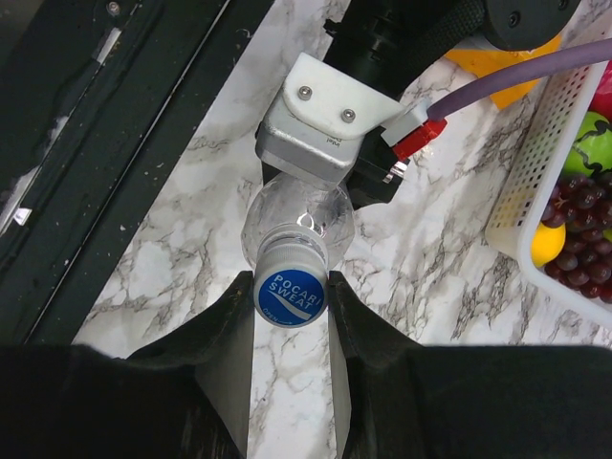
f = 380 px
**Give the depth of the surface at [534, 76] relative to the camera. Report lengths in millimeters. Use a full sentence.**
Looking through the camera, the surface at [534, 76] is about 126 mm away.

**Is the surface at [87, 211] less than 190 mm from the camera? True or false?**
False.

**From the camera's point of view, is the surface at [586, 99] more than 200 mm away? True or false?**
True.

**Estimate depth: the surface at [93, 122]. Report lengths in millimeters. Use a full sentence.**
Seen from the camera, the surface at [93, 122] lies at a depth of 344 mm.

